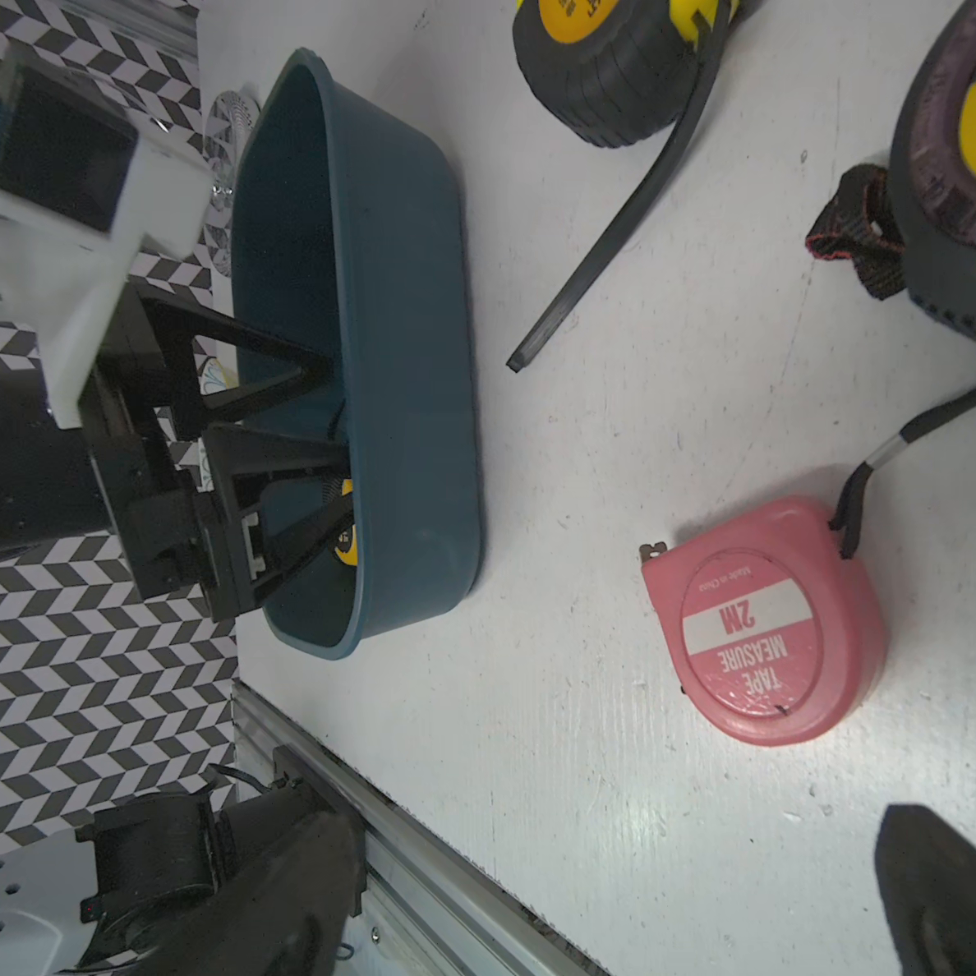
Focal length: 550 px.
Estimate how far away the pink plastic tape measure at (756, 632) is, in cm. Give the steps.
True span ≈ 5.5 cm
Edges: (673, 661), (874, 592)
Apparent span = √((874 − 673)² + (661 − 592)²) = 213 px
Depth = focal length × true span / apparent span = 550 × 5.5 / 213 = 14.2 cm
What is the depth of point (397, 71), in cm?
28.7
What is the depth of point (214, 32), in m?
0.55
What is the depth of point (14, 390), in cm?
18.9
